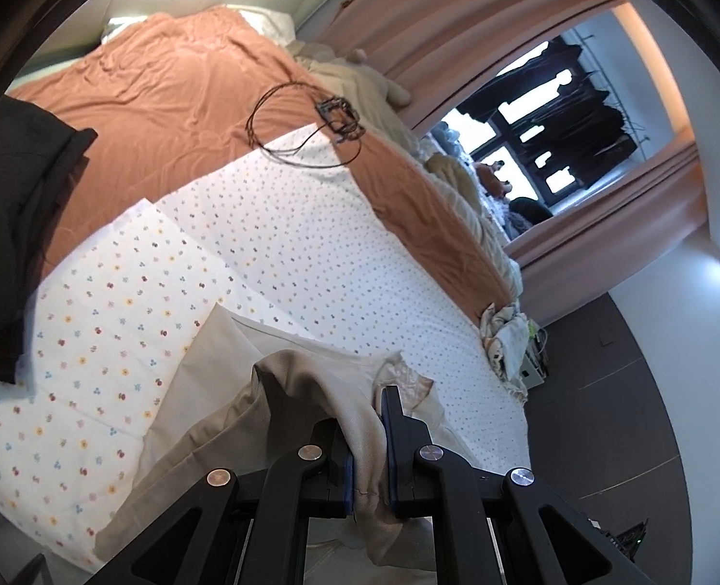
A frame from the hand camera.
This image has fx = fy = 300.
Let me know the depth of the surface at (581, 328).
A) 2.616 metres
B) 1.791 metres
B)

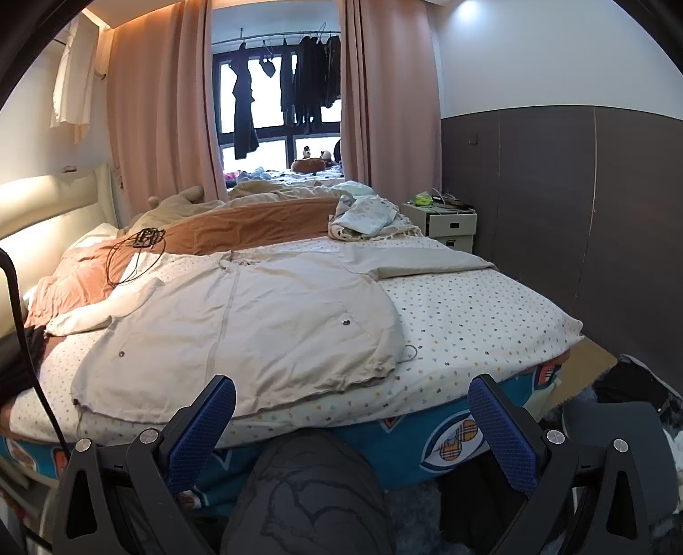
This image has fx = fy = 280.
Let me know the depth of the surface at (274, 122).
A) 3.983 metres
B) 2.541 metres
B)

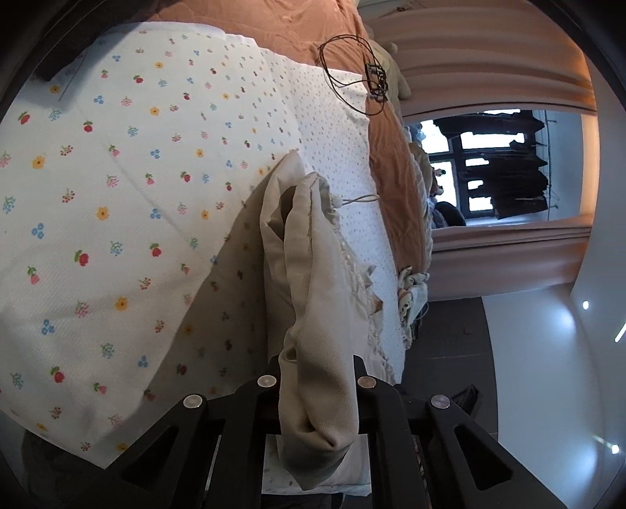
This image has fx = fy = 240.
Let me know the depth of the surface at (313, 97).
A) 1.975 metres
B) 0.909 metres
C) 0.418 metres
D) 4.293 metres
C)

